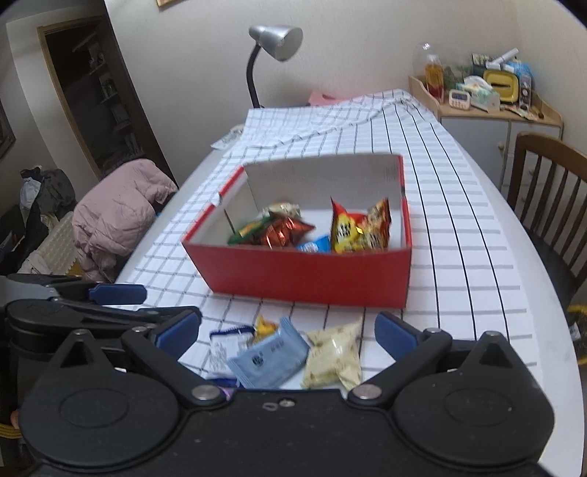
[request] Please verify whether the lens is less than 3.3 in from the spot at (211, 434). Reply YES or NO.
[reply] YES.
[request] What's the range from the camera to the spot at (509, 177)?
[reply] 30.2 in.
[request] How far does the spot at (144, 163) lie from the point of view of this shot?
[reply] 43.5 in.
